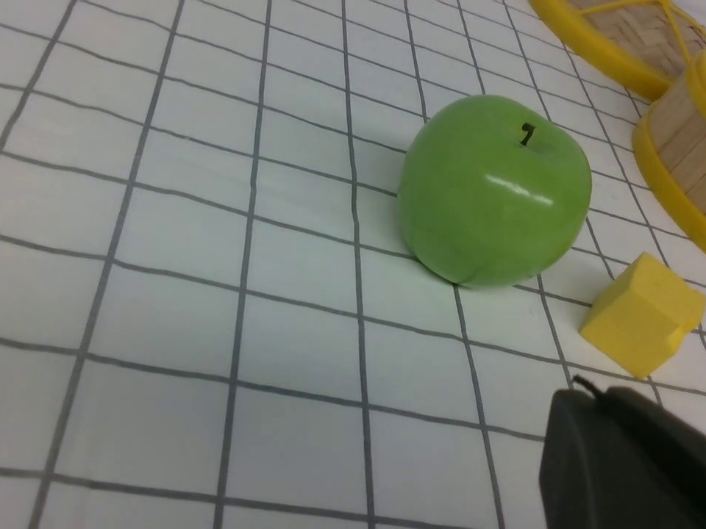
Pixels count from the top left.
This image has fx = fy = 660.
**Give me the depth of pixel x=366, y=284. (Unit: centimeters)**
The depth is 26.5 centimeters.

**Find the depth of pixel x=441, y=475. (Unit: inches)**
The depth is 8.7 inches.

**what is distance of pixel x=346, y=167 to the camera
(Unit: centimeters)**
It's 31.1 centimeters away.

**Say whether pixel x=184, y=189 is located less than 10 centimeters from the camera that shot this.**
no

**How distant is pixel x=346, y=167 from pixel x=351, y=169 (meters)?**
Roughly 0.003 meters in a straight line.

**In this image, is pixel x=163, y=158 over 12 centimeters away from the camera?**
yes

